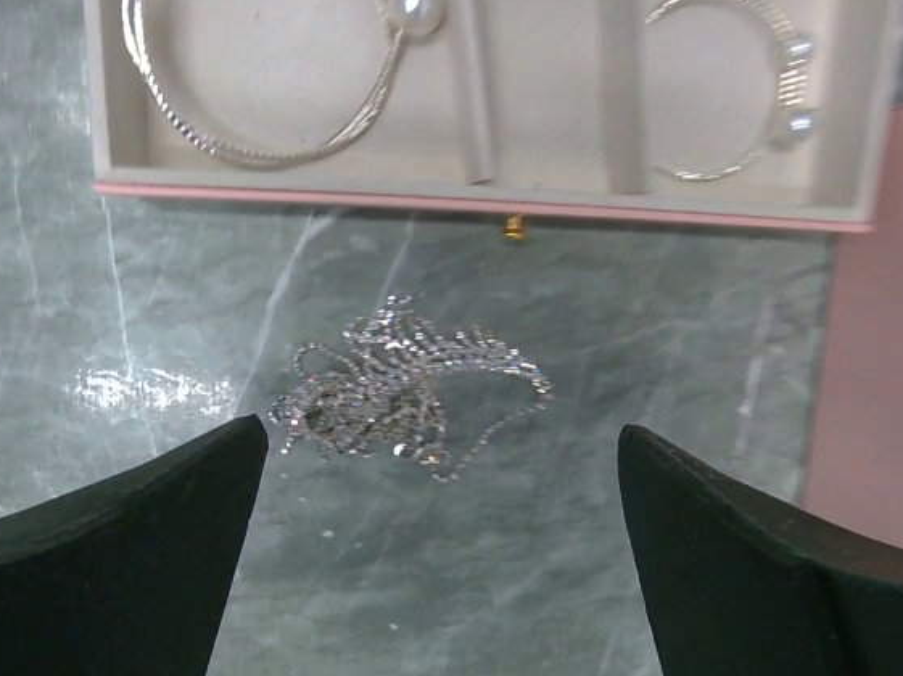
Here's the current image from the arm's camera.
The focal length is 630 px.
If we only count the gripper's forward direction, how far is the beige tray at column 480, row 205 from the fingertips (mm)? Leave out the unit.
60

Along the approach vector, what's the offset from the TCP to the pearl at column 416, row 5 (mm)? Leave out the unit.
104

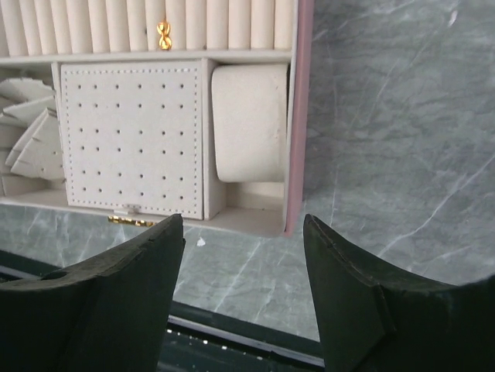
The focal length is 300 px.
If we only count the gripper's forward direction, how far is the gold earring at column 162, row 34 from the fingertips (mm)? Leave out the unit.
106

